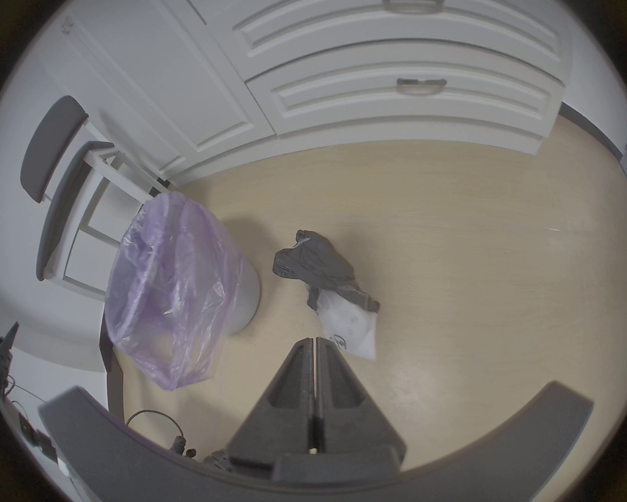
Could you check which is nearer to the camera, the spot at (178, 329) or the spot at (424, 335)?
spot at (178, 329)
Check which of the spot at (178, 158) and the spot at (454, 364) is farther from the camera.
spot at (178, 158)
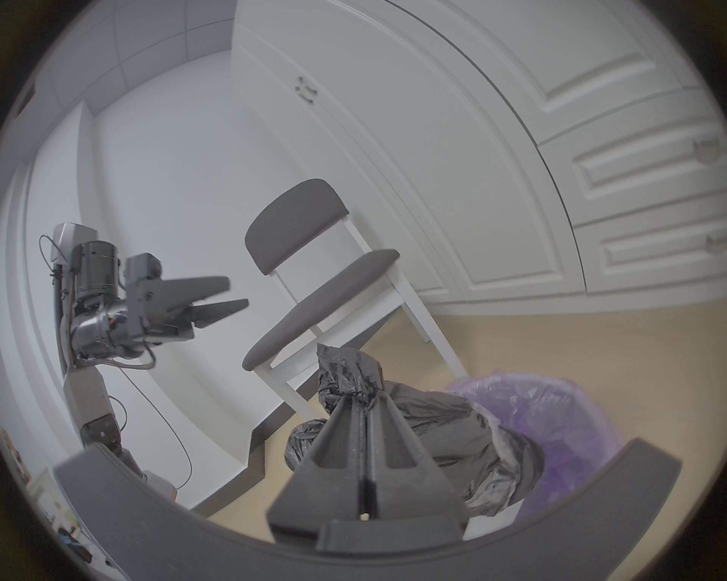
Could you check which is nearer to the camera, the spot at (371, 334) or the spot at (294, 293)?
spot at (294, 293)
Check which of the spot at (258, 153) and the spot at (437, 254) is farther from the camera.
spot at (258, 153)
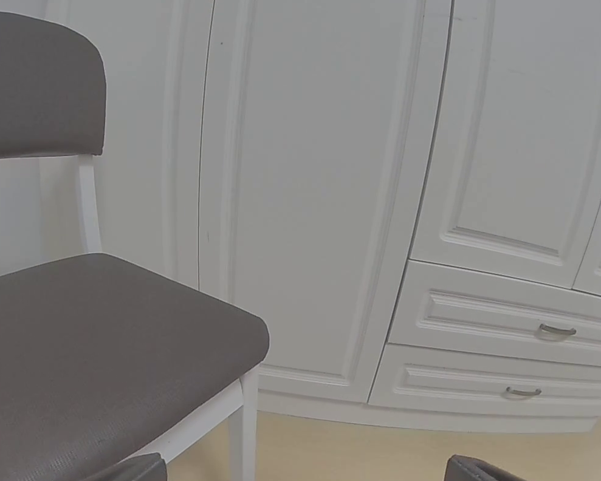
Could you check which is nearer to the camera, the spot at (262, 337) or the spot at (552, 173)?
spot at (262, 337)
